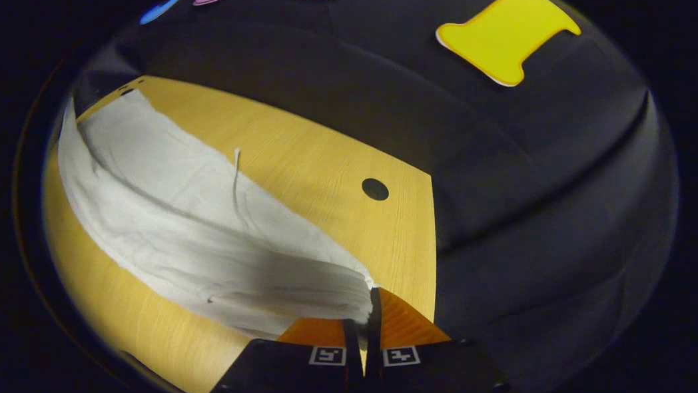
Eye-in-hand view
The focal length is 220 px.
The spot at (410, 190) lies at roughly sixty centimetres from the camera.
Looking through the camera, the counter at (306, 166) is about forty-nine centimetres away.
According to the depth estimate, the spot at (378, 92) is forty-two centimetres from the camera.
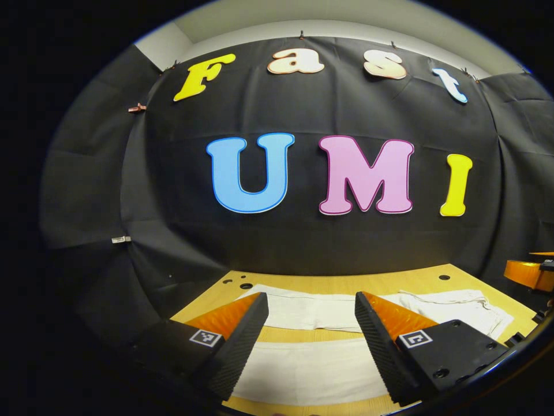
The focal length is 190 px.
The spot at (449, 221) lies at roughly fifty-two centimetres from the camera.
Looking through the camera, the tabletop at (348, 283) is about sixty-four centimetres away.
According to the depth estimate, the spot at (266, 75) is fifty-nine centimetres from the camera.
